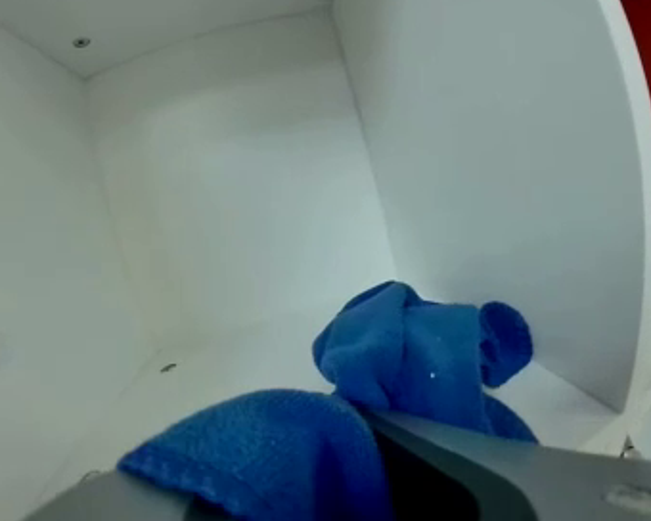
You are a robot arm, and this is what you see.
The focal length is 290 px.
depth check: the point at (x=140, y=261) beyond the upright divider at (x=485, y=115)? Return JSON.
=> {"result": true}
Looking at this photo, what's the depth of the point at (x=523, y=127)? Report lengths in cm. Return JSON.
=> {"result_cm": 10.2}
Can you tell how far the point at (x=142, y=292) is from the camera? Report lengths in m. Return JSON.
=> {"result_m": 0.276}
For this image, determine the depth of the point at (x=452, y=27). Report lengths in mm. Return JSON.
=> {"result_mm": 118}
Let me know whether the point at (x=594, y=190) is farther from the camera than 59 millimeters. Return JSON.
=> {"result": true}
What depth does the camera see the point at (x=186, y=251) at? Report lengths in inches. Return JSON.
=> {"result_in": 11.0}
